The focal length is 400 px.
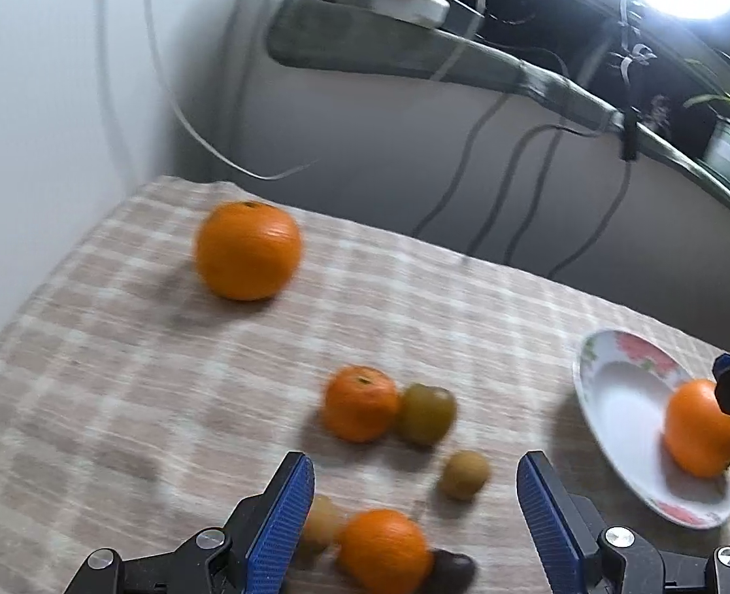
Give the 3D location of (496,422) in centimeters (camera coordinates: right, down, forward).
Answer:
(7.9, 7.5, 22.5)

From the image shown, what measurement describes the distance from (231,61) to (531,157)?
1.253 ft

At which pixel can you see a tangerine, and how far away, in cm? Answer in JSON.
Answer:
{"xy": [361, 403], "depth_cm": 18.4}

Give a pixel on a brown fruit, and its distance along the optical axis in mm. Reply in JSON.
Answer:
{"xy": [463, 475], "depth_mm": 171}

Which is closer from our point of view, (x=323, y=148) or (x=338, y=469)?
(x=338, y=469)

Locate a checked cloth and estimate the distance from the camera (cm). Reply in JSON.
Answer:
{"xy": [99, 392], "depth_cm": 17.6}

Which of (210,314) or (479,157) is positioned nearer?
(210,314)

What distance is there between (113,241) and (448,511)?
0.298 meters

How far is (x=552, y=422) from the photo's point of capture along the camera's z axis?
23.3cm

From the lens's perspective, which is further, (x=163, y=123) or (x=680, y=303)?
(x=680, y=303)

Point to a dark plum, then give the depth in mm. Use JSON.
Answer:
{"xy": [450, 572], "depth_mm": 130}

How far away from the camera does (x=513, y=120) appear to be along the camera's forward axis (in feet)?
1.356

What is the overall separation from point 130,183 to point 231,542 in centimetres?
36.1

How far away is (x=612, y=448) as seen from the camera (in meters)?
0.219

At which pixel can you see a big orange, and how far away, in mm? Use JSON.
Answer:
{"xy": [248, 249], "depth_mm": 230}

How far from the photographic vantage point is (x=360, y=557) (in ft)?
0.410

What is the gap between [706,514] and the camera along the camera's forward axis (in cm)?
15.8

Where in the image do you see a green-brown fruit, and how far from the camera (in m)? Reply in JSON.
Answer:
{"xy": [426, 415], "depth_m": 0.192}

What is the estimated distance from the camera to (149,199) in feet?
1.052

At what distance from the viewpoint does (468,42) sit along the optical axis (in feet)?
1.230

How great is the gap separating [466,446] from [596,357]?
0.132 metres

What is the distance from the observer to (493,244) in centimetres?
51.4

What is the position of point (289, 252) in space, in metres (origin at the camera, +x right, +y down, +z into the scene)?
(-0.047, -0.028, 0.247)
